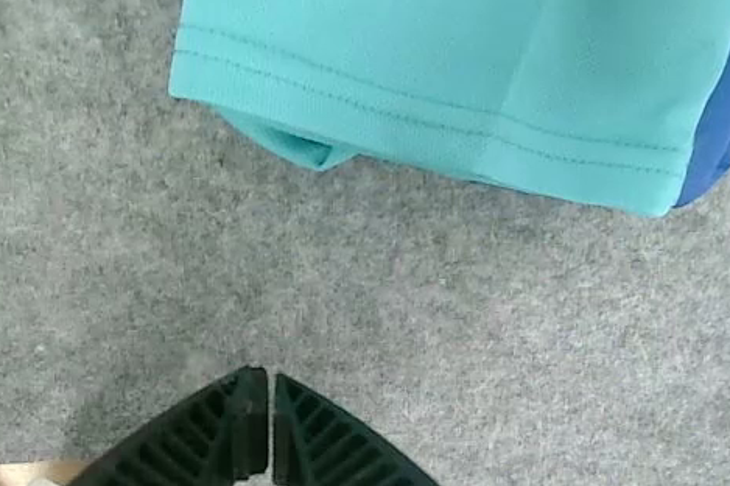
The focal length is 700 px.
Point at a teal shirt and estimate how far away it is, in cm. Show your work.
Location: (517, 44)
Opposite edges: (175, 57), (726, 57)
Size in the image = 726 − 175 = 551 px
True size ≈ 13.9 cm
Distance = focal length × true size / size in the image = 700 × 13.9 / 551 = 17.7 cm
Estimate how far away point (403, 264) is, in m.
0.240
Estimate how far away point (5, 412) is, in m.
0.240
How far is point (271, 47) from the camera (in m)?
0.174
